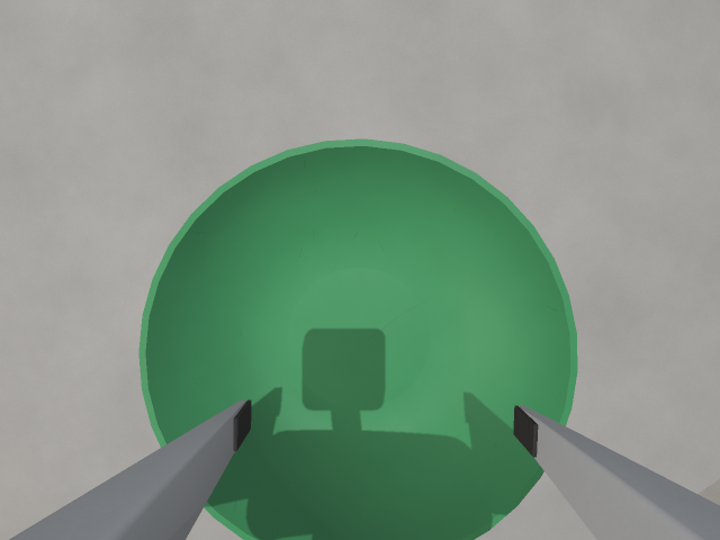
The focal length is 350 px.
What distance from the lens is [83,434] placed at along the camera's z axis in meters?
0.20

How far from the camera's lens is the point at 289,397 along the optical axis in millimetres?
193

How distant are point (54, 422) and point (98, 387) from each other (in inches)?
1.32

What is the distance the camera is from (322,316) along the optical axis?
0.629ft

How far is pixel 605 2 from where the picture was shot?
0.18 m

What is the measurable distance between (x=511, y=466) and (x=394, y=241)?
0.12 m

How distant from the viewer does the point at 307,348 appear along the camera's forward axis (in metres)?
0.19

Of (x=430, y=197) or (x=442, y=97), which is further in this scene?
(x=442, y=97)

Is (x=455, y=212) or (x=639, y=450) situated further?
(x=639, y=450)

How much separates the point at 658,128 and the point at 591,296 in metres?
0.10

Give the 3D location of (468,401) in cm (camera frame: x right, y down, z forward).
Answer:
(5.7, 6.9, 18.3)

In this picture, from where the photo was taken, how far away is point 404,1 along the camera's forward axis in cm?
18.7

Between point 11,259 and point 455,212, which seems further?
point 11,259

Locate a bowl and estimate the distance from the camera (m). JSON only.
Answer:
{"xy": [360, 343], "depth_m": 0.192}

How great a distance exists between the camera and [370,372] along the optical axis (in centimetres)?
19.3

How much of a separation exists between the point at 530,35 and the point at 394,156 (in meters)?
0.11

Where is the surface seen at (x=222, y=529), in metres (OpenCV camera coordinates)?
(-0.080, 0.151, 0.203)

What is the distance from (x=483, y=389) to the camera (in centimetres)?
18.0
